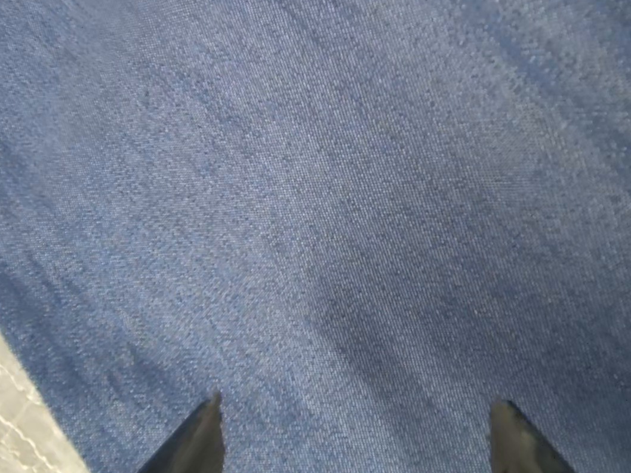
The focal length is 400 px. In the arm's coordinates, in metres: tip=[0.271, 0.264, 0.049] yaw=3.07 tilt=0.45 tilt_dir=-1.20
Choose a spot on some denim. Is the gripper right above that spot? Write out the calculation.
Denim: pixel (342, 144)
Going straight down, the gripper lands at: (368, 360)
Offset right in the picture: about -0.007 m
Offset up in the picture: about 0.064 m
Picture right, in the arm's axes = (cos(yaw), sin(yaw)) = (cos(3.07), sin(3.07)) = (-0.997, 0.072)
Picture up, in the arm's axes = (-sin(yaw), cos(yaw)) = (-0.072, -0.997)
Move = offset right * picture right + offset up * picture up = -0.007 * (-0.997, 0.072) + 0.064 * (-0.072, -0.997) = (0.002, -0.064) m
New position = tip + move = (0.271, 0.264) + (0.002, -0.064) = (0.273, 0.200) m
Length of the move = sqrt(0.002^2 + (-0.064)^2) = 0.064 m
Lined up (within 0.02 m)? 0.064 >= 0.02, so no
